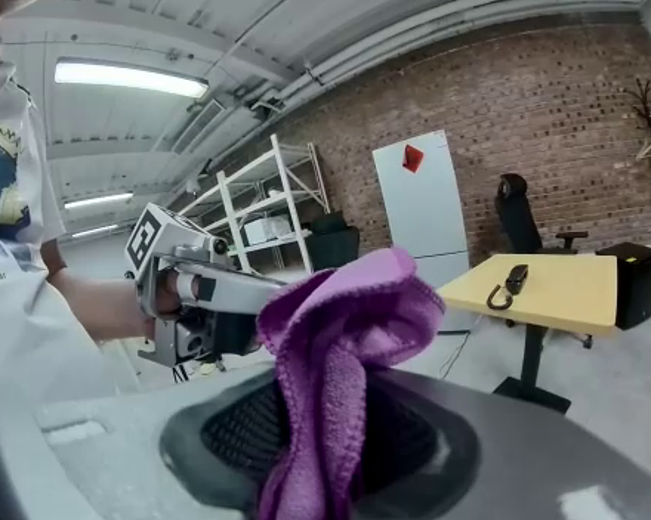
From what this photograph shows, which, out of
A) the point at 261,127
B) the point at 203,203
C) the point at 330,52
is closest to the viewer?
the point at 330,52

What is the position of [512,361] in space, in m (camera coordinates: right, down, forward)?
(1.191, 0.650, 1.117)

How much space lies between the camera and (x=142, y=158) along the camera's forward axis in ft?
8.590

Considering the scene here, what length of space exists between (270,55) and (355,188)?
1609mm

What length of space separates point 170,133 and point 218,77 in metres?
1.195

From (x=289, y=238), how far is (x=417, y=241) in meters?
1.113

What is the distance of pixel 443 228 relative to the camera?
139.2 centimetres

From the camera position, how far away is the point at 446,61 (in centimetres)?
141.7

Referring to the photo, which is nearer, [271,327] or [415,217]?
[271,327]

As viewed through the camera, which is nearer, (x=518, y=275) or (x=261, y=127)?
(x=518, y=275)

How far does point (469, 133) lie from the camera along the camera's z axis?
5.081 feet

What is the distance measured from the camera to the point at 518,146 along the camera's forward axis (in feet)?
4.496

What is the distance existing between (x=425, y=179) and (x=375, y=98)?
114.8 cm

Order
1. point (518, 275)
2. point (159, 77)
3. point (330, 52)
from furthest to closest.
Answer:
point (330, 52) → point (159, 77) → point (518, 275)

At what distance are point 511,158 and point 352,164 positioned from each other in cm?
145.6

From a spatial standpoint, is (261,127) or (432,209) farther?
(261,127)

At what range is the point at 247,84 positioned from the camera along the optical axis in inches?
78.98

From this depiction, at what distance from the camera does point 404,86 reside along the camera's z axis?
1678 mm

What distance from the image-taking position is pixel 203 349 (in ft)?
0.631

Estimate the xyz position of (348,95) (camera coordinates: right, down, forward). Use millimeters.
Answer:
(239, -1676, 1957)

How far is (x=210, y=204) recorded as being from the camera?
319.8 centimetres

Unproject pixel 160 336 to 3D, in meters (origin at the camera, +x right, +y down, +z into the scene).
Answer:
(-0.161, 0.076, 0.184)

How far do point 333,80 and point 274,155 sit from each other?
954mm
